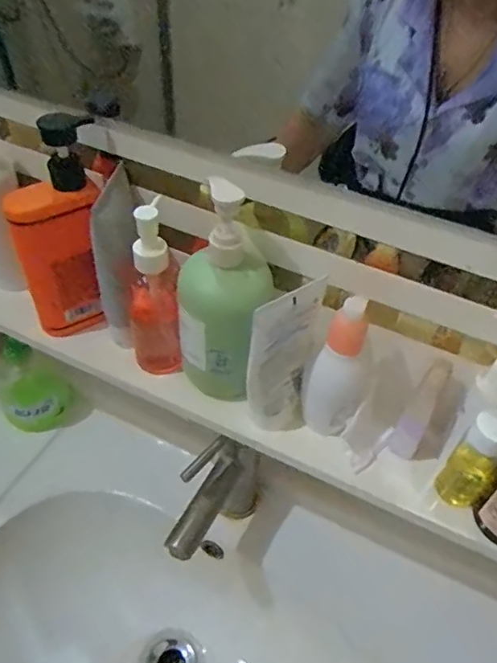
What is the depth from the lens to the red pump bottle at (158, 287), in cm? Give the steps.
Opposite edges: (154, 199), (159, 376)
Physical size across the view ≈ 15.3 cm
Apparent size = √((159 - 154)² + (376 - 199)²) = 177 px
Focal length ≈ 530 px
Distance from the camera = focal length · physical size / apparent size = 530 · 15.3 / 177 = 45.8 cm
